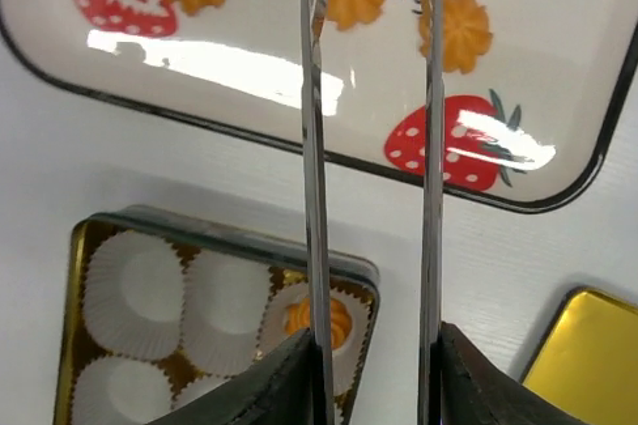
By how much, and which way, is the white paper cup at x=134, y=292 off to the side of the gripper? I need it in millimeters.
161 millimeters left to line up with the white paper cup at x=134, y=292.
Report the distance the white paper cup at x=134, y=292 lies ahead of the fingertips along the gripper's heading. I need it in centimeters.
Roughly 12.0 centimeters.
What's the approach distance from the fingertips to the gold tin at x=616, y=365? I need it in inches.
Around 3.8 inches forward.
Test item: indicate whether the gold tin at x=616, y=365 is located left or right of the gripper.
Easy: right.
